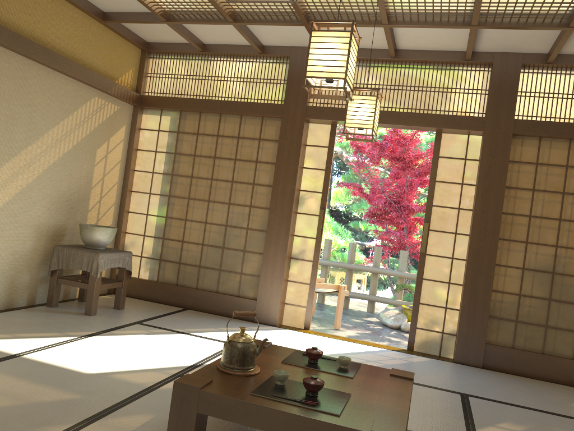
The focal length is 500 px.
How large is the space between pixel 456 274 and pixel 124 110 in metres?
4.06

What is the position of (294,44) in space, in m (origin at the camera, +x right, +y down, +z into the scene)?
(0.08, -1.82, 5.30)

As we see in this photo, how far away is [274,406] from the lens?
2075 mm

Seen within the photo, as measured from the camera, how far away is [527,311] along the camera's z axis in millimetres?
4657

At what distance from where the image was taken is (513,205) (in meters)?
4.74

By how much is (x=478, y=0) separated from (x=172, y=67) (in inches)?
139

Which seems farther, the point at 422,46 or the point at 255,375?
the point at 422,46

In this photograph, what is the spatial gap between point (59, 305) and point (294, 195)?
102 inches

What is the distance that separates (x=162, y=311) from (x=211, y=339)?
1.11m

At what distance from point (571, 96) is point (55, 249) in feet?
16.6

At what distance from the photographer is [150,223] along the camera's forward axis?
5845 millimetres

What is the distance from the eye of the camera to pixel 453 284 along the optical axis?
16.3 feet

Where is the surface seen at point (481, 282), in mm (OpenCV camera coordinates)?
(1840, 633, 4695)

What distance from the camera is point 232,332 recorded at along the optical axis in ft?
15.5

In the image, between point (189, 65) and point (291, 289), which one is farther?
point (189, 65)

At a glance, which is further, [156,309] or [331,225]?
[331,225]

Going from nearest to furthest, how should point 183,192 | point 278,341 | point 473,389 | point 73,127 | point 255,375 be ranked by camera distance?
point 255,375
point 473,389
point 278,341
point 73,127
point 183,192

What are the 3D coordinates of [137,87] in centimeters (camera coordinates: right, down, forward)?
(-177, -151, 588)

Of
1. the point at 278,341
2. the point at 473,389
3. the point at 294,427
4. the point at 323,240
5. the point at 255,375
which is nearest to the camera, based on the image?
the point at 294,427

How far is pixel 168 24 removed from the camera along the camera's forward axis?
4969mm

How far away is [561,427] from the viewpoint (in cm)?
332

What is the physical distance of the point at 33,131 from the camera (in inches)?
178

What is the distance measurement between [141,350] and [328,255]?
180 inches
